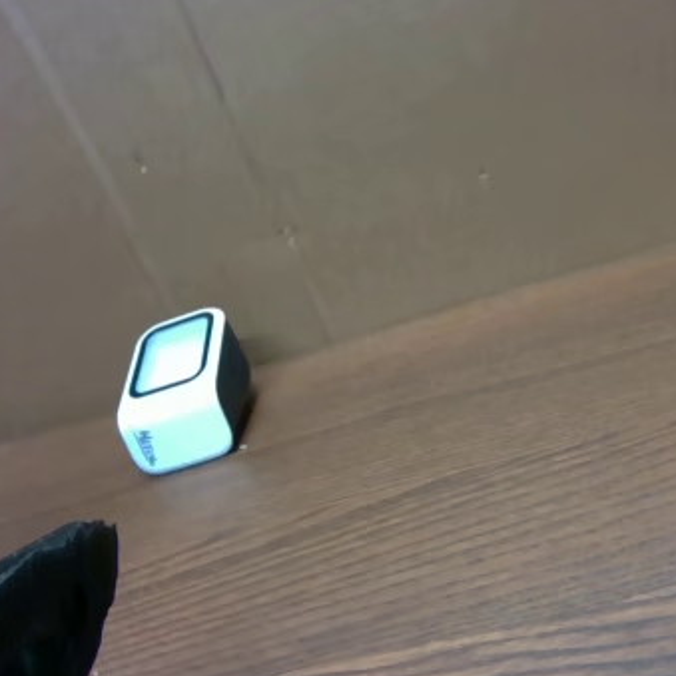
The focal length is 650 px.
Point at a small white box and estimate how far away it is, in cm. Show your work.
Position in the image: (184, 397)
Opposite edges: (118, 413), (248, 370)
Size in pixels = √((248 - 118)² + (413 - 370)²) = 137 px
Actual size ≈ 11.2 cm
Depth = focal length × actual size / size in pixels = 650 × 11.2 / 137 = 53.1 cm
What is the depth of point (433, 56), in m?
0.541
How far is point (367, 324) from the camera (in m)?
0.649
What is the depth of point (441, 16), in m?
0.529
